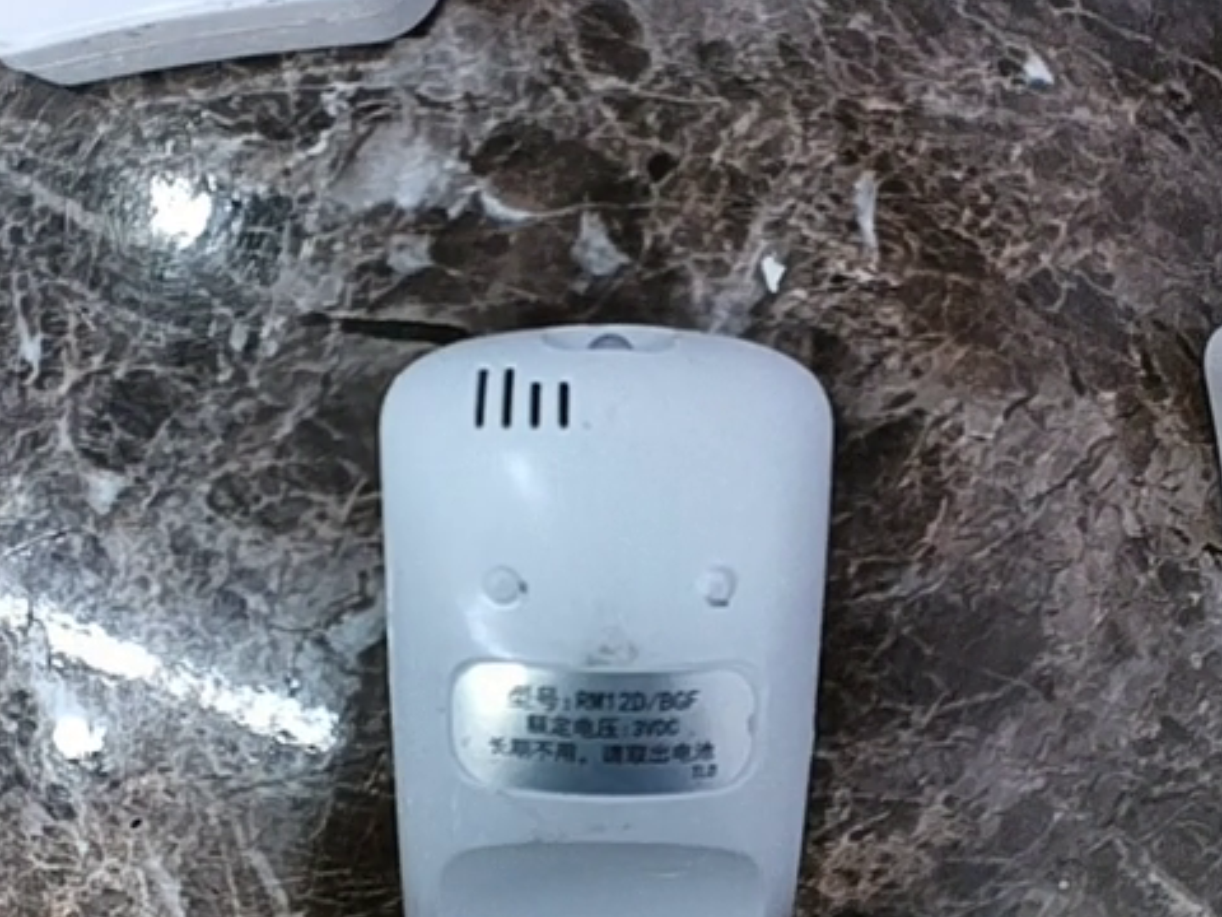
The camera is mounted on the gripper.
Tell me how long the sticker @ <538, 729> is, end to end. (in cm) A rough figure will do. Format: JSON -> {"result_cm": 3}
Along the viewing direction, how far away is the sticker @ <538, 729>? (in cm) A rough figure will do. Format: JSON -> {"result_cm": 8}
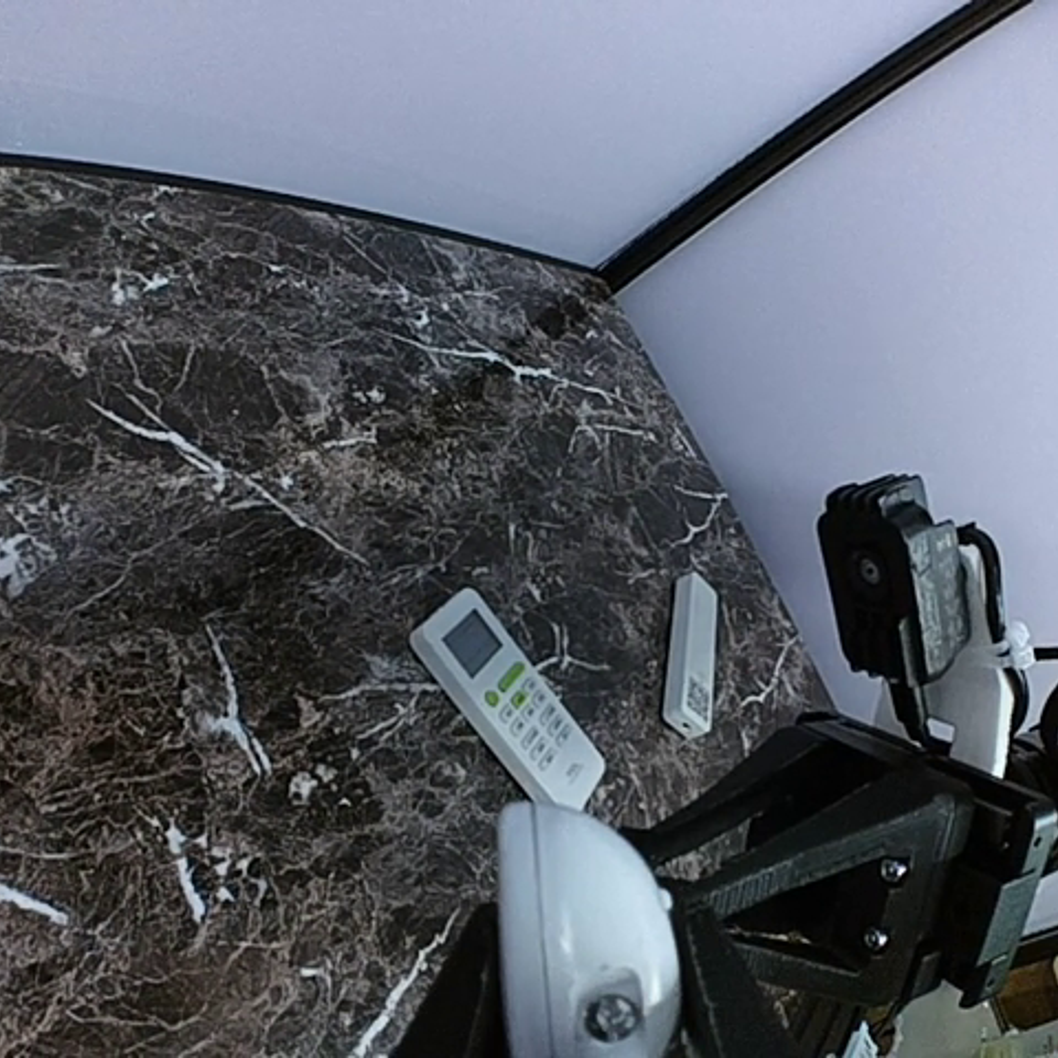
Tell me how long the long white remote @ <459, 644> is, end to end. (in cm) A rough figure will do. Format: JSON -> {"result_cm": 14}
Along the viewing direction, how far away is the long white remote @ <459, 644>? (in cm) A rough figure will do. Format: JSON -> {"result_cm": 40}
